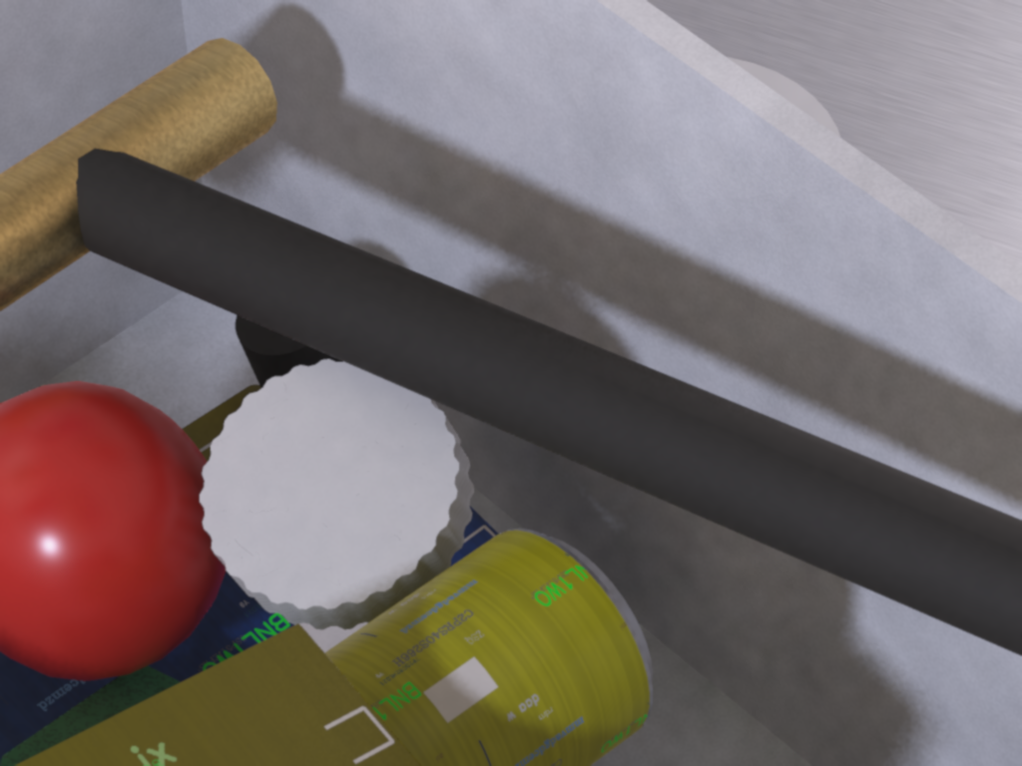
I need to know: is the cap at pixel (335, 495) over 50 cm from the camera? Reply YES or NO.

YES

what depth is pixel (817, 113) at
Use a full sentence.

Along the camera's viewing axis, pixel (817, 113) is 112.1 cm out.

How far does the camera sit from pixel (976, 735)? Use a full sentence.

The camera sees pixel (976, 735) at a depth of 89.1 cm.

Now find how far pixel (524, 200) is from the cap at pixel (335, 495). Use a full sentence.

Measured in 3D, the distance from the cap at pixel (335, 495) to pixel (524, 200) is 12.1 cm.

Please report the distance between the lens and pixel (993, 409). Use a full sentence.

Judging by eye, pixel (993, 409) is 80.8 cm from the camera.

